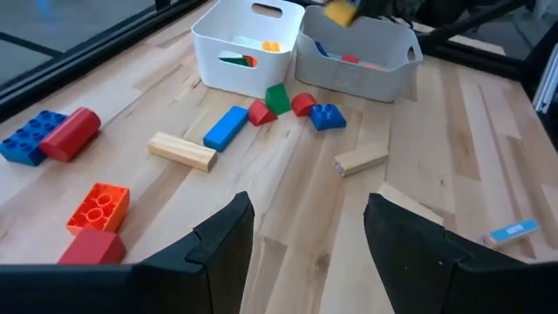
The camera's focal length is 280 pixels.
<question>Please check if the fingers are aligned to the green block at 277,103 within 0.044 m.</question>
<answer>Yes</answer>
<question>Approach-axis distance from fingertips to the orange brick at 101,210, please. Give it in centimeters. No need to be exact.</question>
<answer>Roughly 12 cm</answer>
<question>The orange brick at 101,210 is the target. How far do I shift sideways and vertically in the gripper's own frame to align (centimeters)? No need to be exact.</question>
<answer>Left 17 cm, then down 7 cm</answer>
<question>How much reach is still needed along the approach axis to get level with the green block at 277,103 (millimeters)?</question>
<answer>Roughly 314 mm</answer>
